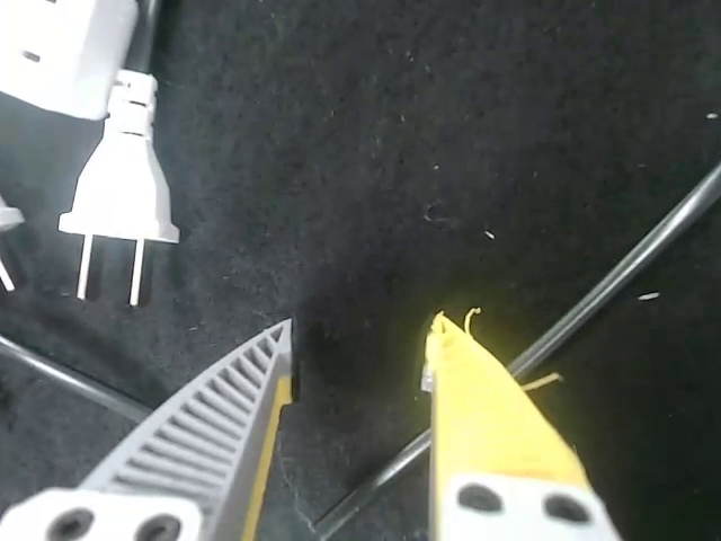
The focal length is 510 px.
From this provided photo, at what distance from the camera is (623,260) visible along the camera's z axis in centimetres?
11.9

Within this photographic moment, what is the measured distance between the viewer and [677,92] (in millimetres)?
113

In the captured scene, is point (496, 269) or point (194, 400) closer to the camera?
point (194, 400)

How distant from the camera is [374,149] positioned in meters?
0.120

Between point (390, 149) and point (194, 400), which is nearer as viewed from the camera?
point (194, 400)

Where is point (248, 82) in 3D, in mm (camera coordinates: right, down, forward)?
(-23, -42, 120)

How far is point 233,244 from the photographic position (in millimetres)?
126

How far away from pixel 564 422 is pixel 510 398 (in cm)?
4.1

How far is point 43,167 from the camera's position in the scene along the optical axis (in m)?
0.127

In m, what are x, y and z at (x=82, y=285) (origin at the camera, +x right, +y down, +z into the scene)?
(-0.061, 0.005, 0.119)

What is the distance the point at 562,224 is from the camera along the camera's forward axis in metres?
0.119

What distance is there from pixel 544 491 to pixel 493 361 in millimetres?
34

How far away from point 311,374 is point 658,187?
0.302 ft

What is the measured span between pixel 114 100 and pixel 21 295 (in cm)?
5.7

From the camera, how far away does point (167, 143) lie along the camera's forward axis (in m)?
0.124

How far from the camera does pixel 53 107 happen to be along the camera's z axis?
10.9 cm

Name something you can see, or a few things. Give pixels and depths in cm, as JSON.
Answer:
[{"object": "loose two-prong plug", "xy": [119, 193], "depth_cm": 11.5}]
